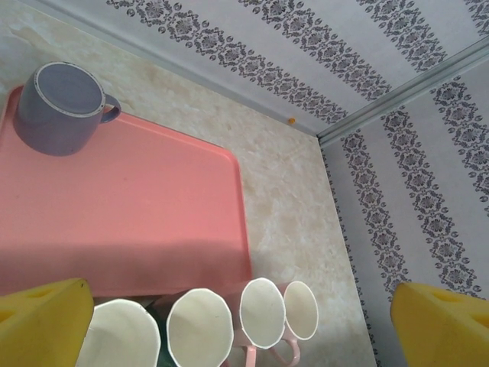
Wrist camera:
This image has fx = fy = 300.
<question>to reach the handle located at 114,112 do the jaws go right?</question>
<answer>no</answer>
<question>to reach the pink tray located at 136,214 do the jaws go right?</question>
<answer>no</answer>
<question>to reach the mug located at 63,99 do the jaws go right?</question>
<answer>no</answer>
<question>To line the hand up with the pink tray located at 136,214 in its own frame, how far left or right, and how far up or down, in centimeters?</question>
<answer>15.0 centimeters to the left, 15.3 centimeters down</answer>
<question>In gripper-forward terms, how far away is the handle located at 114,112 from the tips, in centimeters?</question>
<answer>35.9 centimeters</answer>
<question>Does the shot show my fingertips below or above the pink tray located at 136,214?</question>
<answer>below</answer>
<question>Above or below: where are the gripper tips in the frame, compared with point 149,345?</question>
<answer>above</answer>
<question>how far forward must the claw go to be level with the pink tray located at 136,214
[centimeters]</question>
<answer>29.8 centimeters</answer>
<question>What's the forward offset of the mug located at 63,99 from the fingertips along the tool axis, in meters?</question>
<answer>0.265 meters</answer>
